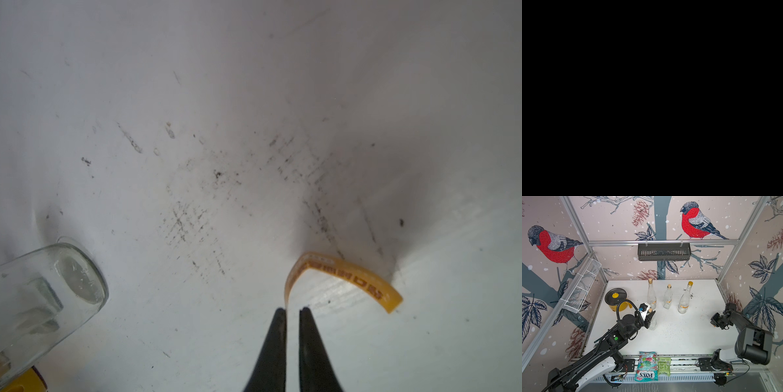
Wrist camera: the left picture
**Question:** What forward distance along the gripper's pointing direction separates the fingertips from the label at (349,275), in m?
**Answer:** 0.013 metres

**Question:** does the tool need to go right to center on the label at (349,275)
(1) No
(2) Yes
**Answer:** 2

